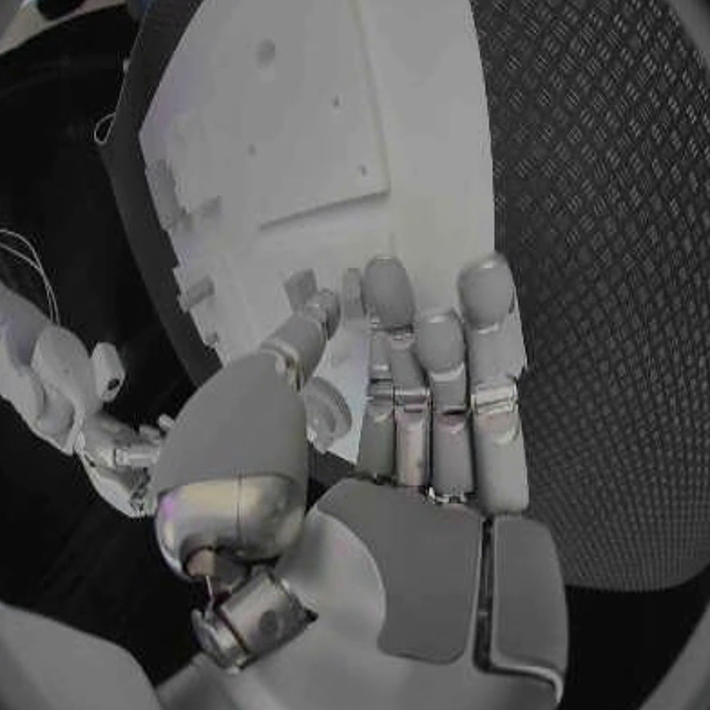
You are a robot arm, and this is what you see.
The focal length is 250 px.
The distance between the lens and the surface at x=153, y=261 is 38 centimetres.
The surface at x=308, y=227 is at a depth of 15 centimetres.
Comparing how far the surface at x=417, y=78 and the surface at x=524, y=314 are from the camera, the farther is the surface at x=524, y=314.
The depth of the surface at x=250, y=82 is 11 centimetres.
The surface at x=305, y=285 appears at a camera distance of 15 centimetres.
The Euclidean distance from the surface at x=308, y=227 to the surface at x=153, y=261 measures 46 centimetres.
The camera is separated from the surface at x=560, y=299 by 10 centimetres.
